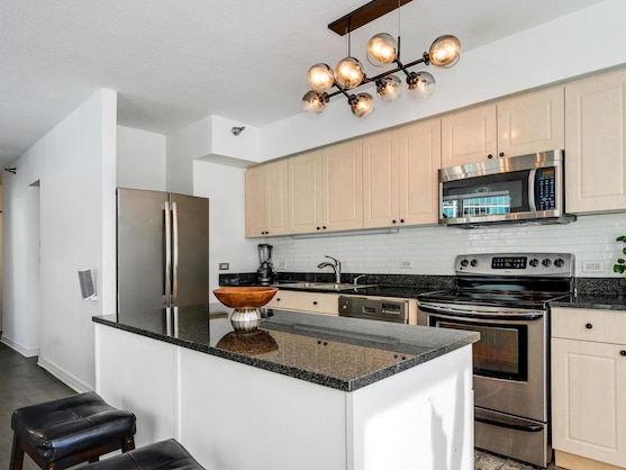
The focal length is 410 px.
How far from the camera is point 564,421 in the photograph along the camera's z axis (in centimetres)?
230

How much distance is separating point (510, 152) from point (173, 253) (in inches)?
113

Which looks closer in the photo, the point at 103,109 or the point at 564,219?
the point at 564,219

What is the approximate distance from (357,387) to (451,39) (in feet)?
5.41

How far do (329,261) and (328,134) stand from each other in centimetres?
131

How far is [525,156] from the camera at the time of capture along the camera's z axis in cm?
267

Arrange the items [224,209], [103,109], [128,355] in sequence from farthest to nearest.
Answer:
[224,209] → [103,109] → [128,355]

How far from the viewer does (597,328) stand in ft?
7.23

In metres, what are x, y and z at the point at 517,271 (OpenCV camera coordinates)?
(1.46, 0.26, 2.96)

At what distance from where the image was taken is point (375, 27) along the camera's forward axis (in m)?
2.63

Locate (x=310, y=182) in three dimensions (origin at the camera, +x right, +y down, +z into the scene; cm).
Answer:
(-2, -52, 415)

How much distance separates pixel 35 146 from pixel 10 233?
172 centimetres

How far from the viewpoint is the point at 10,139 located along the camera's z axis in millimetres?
4899

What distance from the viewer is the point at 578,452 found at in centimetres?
226

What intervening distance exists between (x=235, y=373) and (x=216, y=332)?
28 cm

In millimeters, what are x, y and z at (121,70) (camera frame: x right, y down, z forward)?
(-1447, -1245, 3177)

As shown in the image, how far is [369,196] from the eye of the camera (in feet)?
11.9

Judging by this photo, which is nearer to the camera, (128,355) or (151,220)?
(128,355)

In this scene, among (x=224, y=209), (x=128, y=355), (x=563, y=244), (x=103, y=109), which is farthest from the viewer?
(x=224, y=209)

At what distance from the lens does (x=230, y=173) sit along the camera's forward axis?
4745 millimetres

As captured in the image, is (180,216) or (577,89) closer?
(577,89)

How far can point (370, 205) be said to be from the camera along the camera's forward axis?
11.8ft

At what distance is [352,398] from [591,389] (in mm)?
1904
